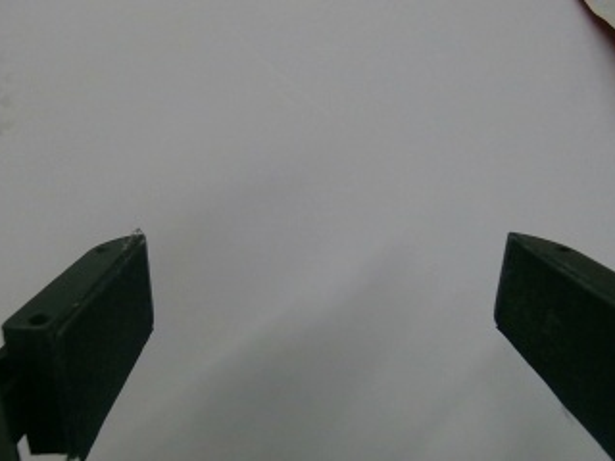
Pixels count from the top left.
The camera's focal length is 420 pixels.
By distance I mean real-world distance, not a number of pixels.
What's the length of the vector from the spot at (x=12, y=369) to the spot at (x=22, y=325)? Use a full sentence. The Euclidean distance from the spot at (x=12, y=369) to the spot at (x=22, y=325) measures 8 millimetres.
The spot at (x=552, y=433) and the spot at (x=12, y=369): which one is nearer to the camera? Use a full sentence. Of the spot at (x=552, y=433) and the spot at (x=12, y=369), the camera is closer to the spot at (x=12, y=369).
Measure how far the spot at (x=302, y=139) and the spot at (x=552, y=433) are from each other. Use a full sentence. From the spot at (x=302, y=139) to the spot at (x=552, y=433) it is 143 millimetres.
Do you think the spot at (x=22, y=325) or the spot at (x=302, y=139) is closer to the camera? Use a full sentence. Out of the spot at (x=22, y=325) and the spot at (x=302, y=139), closest to the camera is the spot at (x=22, y=325).
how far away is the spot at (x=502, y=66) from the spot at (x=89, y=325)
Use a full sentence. The distance from the spot at (x=89, y=325) to the spot at (x=502, y=66) is 228 millimetres.
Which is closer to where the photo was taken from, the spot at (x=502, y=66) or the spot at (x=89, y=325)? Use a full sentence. Comparing the spot at (x=502, y=66) with the spot at (x=89, y=325), the nearer to the camera is the spot at (x=89, y=325).
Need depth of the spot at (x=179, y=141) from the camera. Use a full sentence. The z-distance from the camera to the spot at (x=179, y=141) is 197 millimetres.
